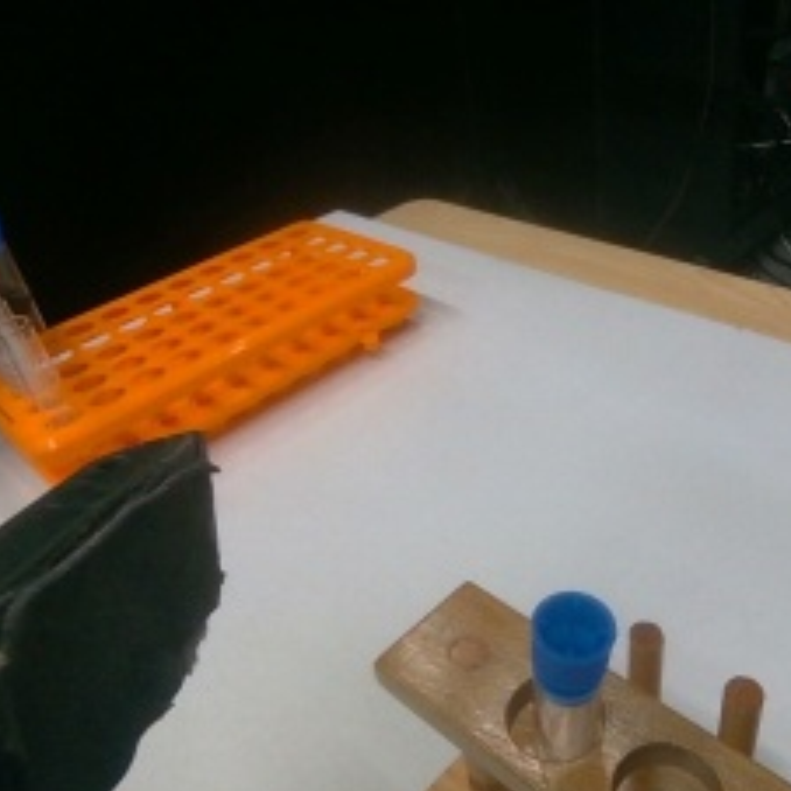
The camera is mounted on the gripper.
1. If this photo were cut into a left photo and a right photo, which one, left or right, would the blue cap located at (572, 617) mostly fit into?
right
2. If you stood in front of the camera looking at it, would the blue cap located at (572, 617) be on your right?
no
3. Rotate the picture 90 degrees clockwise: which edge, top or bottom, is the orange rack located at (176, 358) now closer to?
top
